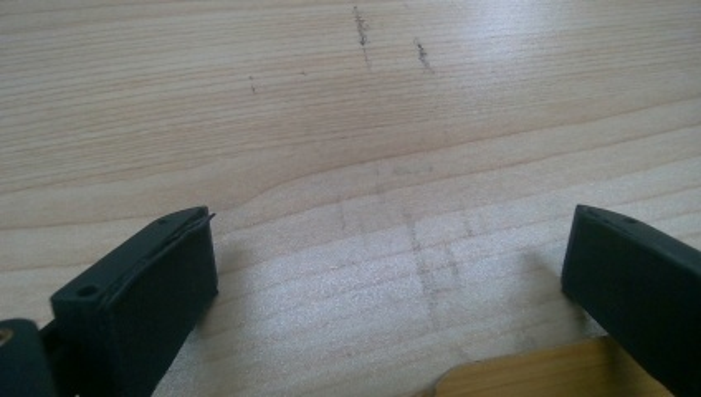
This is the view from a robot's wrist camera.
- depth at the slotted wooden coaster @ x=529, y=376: 3 inches.
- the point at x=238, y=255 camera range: 4 inches.
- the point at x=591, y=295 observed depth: 3 inches.
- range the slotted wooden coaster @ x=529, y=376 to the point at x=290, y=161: 3 inches.
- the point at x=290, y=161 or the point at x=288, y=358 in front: The point at x=288, y=358.
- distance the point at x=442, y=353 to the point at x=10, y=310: 5 inches.
